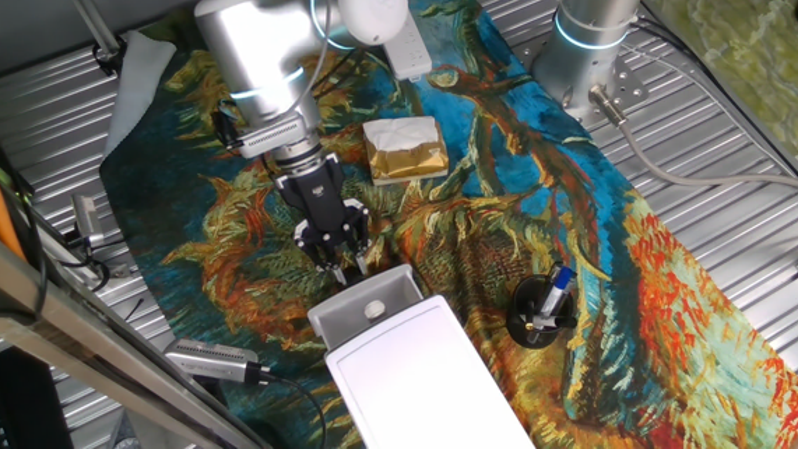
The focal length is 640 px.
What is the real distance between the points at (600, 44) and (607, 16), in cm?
6.6
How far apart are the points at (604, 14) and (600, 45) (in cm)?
7.3
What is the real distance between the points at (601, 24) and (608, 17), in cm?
1.7
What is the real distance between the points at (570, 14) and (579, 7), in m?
0.03
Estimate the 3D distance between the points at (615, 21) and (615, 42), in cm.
5.9
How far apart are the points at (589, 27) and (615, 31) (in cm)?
4.7
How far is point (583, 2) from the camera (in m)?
1.01
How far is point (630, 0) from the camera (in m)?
1.00
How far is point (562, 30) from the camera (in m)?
1.09
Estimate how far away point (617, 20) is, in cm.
102.5
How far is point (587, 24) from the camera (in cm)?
103.8
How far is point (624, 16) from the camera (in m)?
1.02
